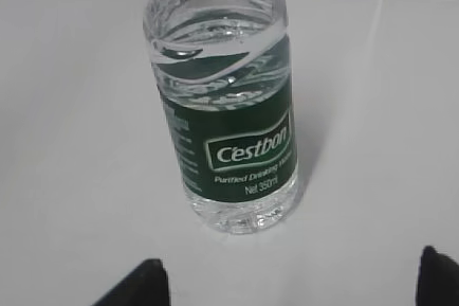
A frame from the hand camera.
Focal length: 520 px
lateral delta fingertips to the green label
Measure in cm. left by 1.9
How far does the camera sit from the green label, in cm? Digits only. 22.9
